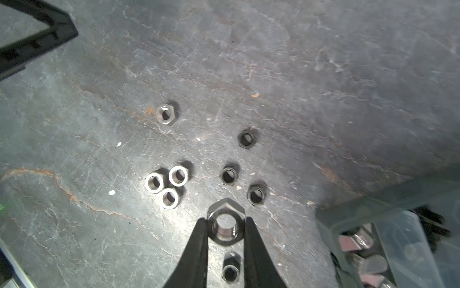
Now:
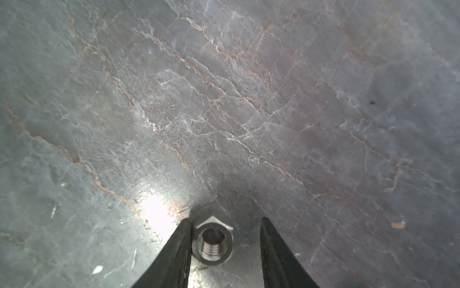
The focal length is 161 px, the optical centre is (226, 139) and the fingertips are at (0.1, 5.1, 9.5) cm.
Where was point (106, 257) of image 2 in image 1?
[122, 138]
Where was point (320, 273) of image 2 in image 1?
[221, 125]
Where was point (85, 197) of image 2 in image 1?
[109, 112]
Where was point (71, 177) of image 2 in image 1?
[102, 105]
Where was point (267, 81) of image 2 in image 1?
[182, 43]
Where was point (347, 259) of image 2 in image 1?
[233, 116]
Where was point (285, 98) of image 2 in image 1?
[192, 48]
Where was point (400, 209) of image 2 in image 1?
[254, 88]
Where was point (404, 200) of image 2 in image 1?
[255, 83]
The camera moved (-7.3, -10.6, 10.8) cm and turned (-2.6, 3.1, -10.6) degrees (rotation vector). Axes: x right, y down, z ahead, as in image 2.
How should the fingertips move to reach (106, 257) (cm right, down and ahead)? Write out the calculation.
In image 1: (122, 138)
Lens distortion: small
Without the rotation = (122, 138) rotated by (2.6, -3.1, 10.6) degrees = (112, 110)
Parallax in y = 110 - 257 = -147 px
Pixels from centre = 110 - 139 = -29 px
Depth = (focal length * move down - pixels from centre * move ahead) / parallax = (161 * (-10.6) - (-29) * 10.8) / (-147) = (-1706.6 - (-313.2)) / (-147) = -1393.4 / (-147) = 9.5 cm
Right of the camera ≈ -7.1 cm
Down from the camera ≈ 6.5 cm
Offset = (right, down, depth) - fingertips = (-7.1, 6.5, 9.5) - (0.1, 5.1, 9.5) = (-7.2, 1.4, 0.0) cm
Between the fingers? no
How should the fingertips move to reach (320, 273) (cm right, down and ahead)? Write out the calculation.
In image 1: (221, 125)
Lens distortion: small
Without the rotation = (221, 125) rotated by (2.6, -3.1, 10.6) degrees = (216, 116)
Parallax in y = 116 - 273 = -157 px
Pixels from centre = 116 - 139 = -23 px
Depth = (focal length * move down - pixels from centre * move ahead) / parallax = (161 * (-10.6) - (-23) * 10.8) / (-157) = (-1706.6 - (-248.4)) / (-157) = -1458.2 / (-157) = 9.3 cm
Right of the camera ≈ 5.5 cm
Down from the camera ≈ 7.2 cm
Offset = (right, down, depth) - fingertips = (5.5, 7.2, 9.3) - (0.1, 5.1, 9.5) = (5.4, 2.1, -0.2) cm
Between the fingers? no
